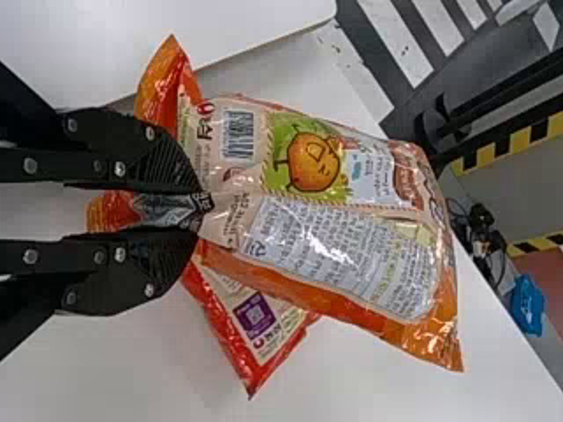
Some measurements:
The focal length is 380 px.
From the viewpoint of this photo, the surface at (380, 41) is 213.6 centimetres away.
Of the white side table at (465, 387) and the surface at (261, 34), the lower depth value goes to the surface at (261, 34).
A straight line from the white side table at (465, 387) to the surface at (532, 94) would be 240.0 centimetres long.
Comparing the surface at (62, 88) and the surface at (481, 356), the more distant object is the surface at (481, 356).
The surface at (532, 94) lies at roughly 223.5 centimetres from the camera.
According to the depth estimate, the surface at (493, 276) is 195.7 centimetres from the camera.
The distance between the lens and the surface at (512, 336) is 57.9 centimetres.
